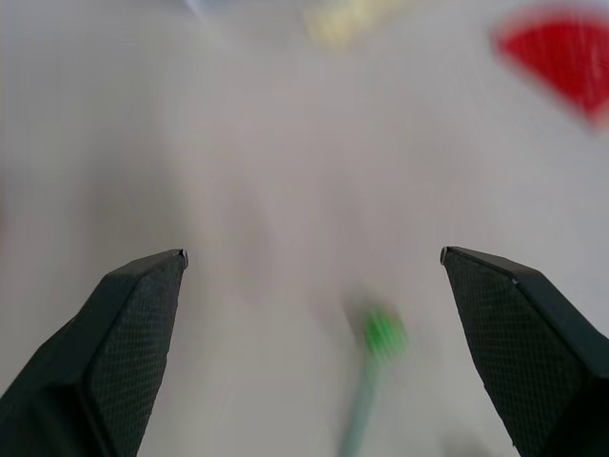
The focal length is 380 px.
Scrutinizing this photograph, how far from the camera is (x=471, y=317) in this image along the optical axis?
3.45 inches

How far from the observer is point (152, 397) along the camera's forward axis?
0.078m

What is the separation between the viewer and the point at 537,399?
0.213 ft

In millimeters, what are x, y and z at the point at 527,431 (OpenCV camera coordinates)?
(41, 37, 67)

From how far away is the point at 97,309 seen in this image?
0.215 ft

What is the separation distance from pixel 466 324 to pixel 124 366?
0.075 metres

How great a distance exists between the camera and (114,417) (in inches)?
2.45

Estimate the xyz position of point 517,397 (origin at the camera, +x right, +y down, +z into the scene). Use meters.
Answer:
(0.041, 0.032, 0.070)

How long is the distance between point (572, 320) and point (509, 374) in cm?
1.7

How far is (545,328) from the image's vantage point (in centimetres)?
6.3

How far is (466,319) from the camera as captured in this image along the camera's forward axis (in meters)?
0.090

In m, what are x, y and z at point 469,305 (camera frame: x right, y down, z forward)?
(0.040, 0.018, 0.089)

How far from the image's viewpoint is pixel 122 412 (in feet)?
0.212

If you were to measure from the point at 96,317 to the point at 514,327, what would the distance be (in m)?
0.076

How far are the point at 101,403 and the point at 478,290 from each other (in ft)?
0.254

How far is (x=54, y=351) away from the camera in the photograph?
5.8cm

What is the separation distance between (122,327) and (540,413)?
0.242 ft
